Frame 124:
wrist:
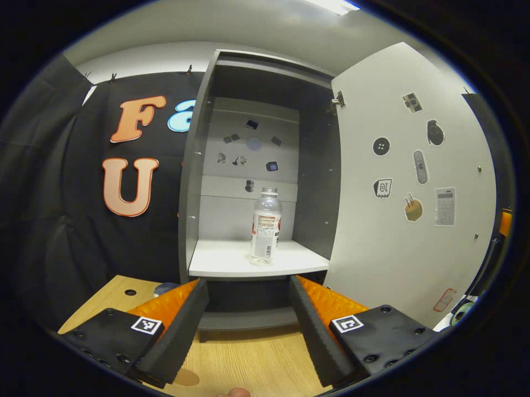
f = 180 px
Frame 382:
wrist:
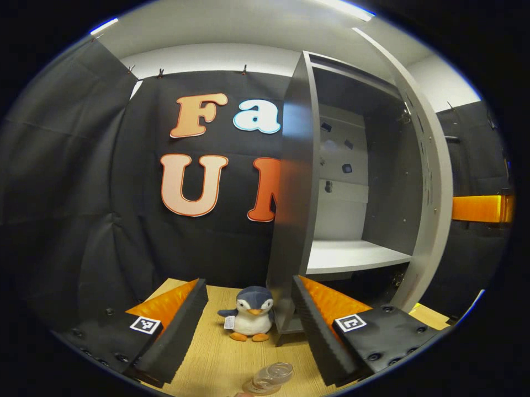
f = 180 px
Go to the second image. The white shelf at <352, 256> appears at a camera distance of 15.3 inches.
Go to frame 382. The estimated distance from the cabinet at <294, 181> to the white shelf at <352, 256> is 10.3 inches.
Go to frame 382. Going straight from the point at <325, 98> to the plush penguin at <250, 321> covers 34.6 inches.
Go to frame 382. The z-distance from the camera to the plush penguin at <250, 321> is 14.5 inches.
